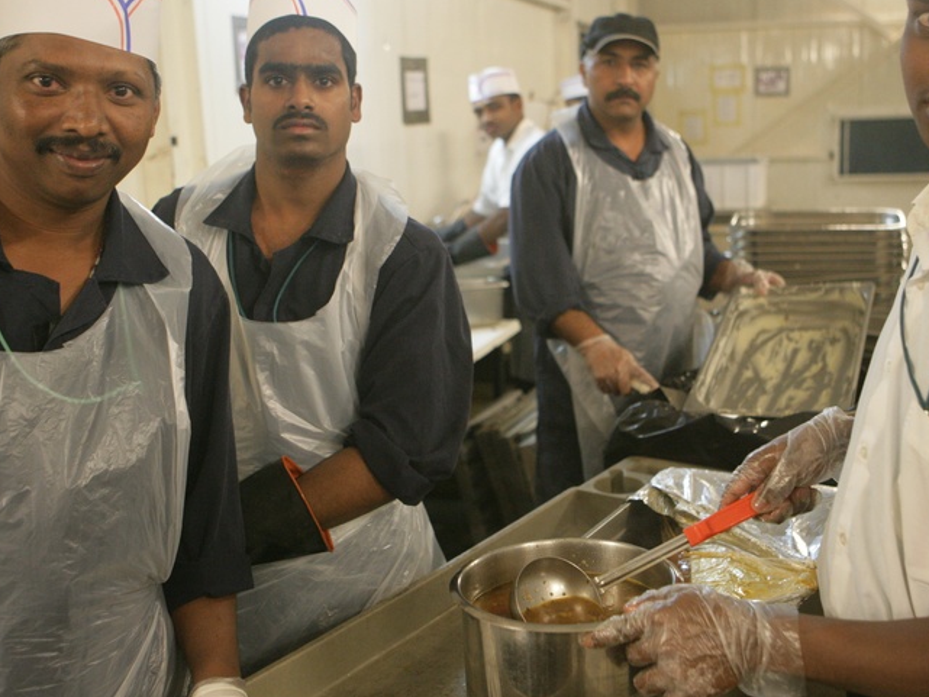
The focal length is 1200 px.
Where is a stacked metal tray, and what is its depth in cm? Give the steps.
Pixel: (828, 248)
Edge pixels: (728, 229), (906, 263)
Size in the image = √((906 − 728)² + (263 − 229)²) = 181 px
True size ≈ 52.3 cm
Depth = focal length × true size / size in the image = 1200 × 52.3 / 181 = 346.7 cm
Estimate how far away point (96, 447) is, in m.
1.38
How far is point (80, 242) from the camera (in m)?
1.46
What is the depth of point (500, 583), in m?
1.45
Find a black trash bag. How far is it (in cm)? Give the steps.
Pixel: (692, 433)
Edge pixels: (612, 433), (815, 413)
Size in the image = √((815 − 612)² + (433 − 413)²) = 204 px
True size ≈ 39.2 cm
Depth = focal length × true size / size in the image = 1200 × 39.2 / 204 = 230.6 cm
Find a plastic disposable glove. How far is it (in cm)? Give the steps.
Pixel: (706, 648)
Edge pixels: (584, 636), (802, 660)
Size in the image = √((802 − 584)² + (660 − 636)²) = 219 px
True size ≈ 22.2 cm
Depth = focal length × true size / size in the image = 1200 × 22.2 / 219 = 121.6 cm
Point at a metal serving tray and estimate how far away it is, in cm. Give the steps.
Pixel: (786, 351)
Edge pixels: (683, 406), (871, 307)
Size in the image = √((871 − 683)² + (406 − 307)²) = 212 px
True size ≈ 48.8 cm
Depth = focal length × true size / size in the image = 1200 × 48.8 / 212 = 276.2 cm
